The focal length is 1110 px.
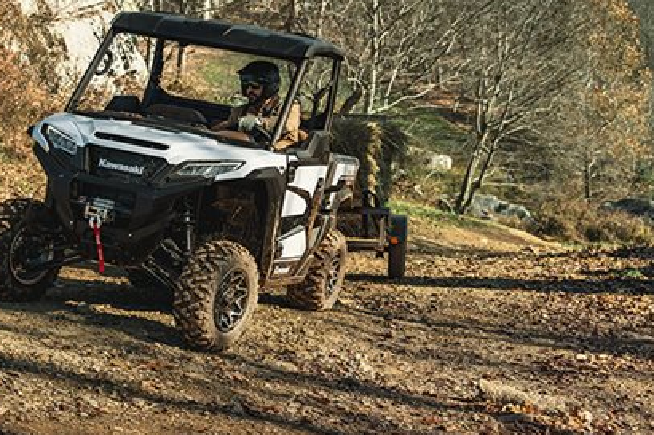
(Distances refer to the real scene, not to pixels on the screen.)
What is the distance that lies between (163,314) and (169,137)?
68.5 inches

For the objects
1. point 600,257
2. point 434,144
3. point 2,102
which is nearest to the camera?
point 600,257

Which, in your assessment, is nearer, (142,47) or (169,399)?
(169,399)

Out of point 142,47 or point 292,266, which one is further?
point 142,47

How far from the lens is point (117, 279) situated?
11104 mm

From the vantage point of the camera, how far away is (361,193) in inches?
515

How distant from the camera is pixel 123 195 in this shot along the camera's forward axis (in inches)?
297

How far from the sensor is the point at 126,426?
18.8ft

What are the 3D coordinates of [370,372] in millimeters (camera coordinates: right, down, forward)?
(310, 1096, 7902)

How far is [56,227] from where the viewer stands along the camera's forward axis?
26.9ft

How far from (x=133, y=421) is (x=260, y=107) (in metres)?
3.72

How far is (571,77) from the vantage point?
1656 inches

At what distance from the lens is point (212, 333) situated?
7501 millimetres

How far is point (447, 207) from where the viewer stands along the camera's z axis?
123ft

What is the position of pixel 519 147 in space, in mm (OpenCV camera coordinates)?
(8973, -3281, 51798)

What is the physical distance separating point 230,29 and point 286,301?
2.97 meters

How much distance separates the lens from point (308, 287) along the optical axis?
1005 centimetres

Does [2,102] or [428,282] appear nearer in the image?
[428,282]

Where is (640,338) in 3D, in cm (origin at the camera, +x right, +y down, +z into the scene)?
(299, 116, 1069)

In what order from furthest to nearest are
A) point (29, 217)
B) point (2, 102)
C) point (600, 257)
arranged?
point (2, 102), point (600, 257), point (29, 217)

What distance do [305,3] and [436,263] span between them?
1801 centimetres

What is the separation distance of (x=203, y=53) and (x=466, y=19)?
15265 mm

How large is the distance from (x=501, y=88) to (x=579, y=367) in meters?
32.6
